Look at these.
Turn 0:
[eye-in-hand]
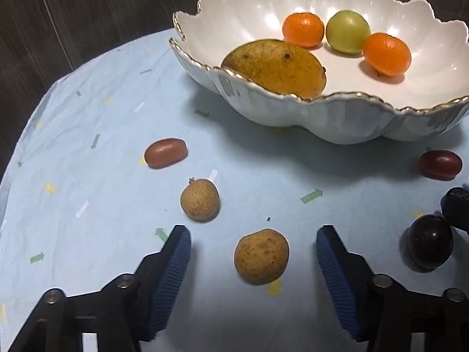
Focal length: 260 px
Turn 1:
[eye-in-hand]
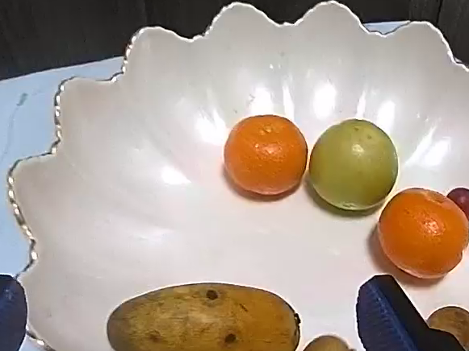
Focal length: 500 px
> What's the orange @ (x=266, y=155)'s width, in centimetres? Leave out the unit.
4.4
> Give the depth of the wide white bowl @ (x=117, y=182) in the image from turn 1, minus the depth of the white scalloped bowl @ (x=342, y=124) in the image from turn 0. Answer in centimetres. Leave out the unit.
13.8
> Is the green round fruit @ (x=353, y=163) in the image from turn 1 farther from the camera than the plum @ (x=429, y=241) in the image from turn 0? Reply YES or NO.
YES
